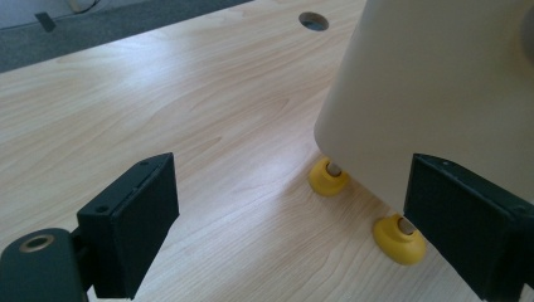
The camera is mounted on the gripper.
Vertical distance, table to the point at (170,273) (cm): 0
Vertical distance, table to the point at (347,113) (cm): 12
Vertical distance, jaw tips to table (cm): 14
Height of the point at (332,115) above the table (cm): 10
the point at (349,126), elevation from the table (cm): 11
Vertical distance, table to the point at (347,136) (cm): 10
